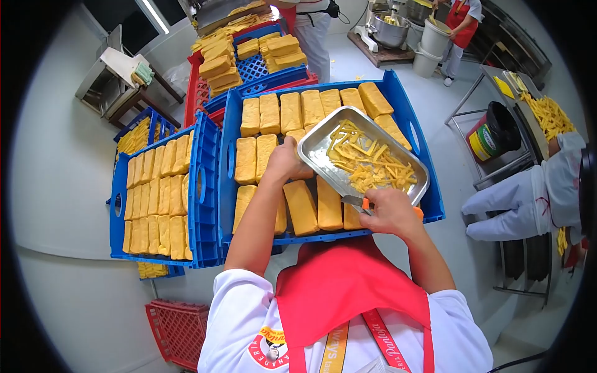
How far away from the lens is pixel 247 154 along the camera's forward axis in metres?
0.52

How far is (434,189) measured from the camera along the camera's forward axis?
38.7cm

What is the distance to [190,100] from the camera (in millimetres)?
855

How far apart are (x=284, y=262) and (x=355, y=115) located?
1.11m

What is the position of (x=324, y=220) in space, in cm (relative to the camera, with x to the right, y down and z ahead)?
(5.1, 6.8, 44.5)

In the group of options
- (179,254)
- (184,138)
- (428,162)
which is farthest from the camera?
(184,138)

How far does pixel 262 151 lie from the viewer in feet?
1.70

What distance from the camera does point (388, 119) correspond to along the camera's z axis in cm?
49.7

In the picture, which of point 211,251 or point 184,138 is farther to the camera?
point 184,138

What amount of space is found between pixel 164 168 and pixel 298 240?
0.53 metres

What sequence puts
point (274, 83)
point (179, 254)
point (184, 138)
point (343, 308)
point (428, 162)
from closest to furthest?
point (343, 308) < point (428, 162) < point (179, 254) < point (184, 138) < point (274, 83)

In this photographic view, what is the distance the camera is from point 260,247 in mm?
340

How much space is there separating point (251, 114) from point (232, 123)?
0.07 m

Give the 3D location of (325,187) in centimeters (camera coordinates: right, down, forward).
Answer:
(5.6, -1.0, 47.4)

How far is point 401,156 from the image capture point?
0.45m

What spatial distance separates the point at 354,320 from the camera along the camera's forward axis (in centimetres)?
21.3

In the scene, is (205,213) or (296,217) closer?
(296,217)

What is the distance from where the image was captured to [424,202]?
1.367 feet

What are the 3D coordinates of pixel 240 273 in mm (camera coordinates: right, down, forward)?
(-102, 132, 278)

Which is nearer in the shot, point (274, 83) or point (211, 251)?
point (211, 251)

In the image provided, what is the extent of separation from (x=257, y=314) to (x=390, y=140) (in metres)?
0.48

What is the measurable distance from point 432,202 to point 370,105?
345mm

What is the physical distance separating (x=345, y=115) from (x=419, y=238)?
14.14 inches
